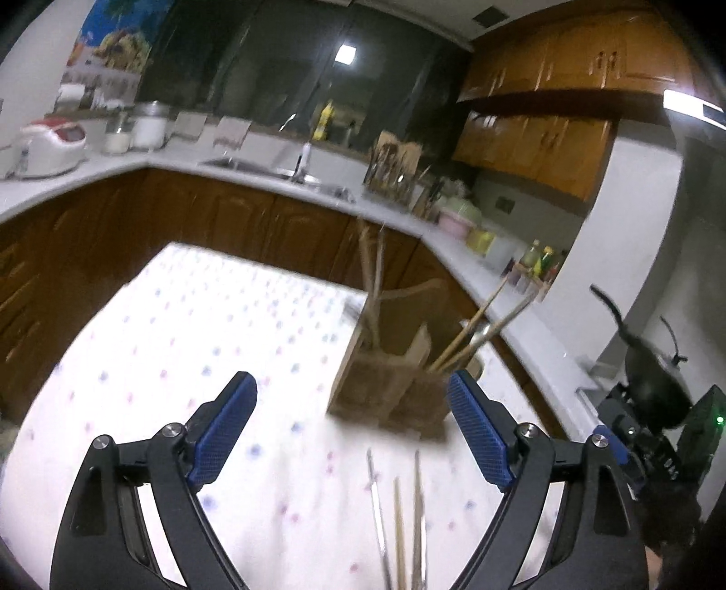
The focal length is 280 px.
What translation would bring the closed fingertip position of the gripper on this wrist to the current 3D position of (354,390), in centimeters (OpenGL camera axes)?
(0.6, -6.6, -16.8)

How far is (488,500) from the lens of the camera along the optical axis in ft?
0.850

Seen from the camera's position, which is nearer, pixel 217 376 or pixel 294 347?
pixel 217 376

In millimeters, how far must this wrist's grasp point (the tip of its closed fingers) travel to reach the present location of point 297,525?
190

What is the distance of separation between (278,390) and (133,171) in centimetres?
126.9

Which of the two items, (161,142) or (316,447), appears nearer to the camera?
(316,447)

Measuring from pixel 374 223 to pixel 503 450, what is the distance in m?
1.250

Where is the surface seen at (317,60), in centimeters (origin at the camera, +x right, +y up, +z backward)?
(-21.6, 158.6, -135.8)

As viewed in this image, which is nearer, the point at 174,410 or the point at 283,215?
the point at 174,410

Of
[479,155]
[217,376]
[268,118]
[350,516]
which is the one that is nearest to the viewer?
[350,516]

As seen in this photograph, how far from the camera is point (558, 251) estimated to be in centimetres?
103.2

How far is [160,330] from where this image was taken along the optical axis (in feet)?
1.055

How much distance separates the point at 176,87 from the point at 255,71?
2.014ft

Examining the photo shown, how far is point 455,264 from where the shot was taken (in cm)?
97.9

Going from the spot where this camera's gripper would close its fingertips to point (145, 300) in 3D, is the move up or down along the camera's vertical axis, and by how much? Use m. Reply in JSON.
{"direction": "up", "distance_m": 0.032}

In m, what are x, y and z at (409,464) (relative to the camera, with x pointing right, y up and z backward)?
(0.072, -0.201, -0.292)

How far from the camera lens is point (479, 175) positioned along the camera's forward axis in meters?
1.781

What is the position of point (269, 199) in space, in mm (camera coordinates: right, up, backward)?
(-355, 441, -1156)

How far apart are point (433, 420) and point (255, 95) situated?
2.022 m

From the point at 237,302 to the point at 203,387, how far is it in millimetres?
188

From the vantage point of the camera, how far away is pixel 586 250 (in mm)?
686

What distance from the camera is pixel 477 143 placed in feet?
4.538

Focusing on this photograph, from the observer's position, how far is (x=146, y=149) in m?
1.107

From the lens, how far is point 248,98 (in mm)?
1439

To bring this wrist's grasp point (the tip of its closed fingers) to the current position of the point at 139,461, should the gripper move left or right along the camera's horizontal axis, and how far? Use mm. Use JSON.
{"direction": "left", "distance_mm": 61}

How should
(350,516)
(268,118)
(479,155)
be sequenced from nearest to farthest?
1. (350,516)
2. (479,155)
3. (268,118)

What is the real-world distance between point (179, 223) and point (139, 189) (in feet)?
0.944
